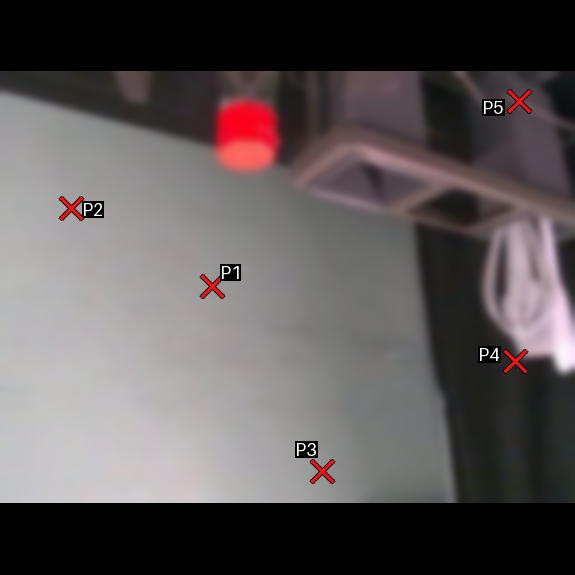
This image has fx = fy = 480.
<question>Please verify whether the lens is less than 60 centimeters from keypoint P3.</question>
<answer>nope</answer>
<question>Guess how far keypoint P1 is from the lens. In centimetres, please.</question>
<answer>approx. 82.3 centimeters</answer>
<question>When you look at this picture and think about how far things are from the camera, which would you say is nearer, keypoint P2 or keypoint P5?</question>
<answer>keypoint P5</answer>
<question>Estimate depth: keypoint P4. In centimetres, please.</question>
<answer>approx. 92.6 centimeters</answer>
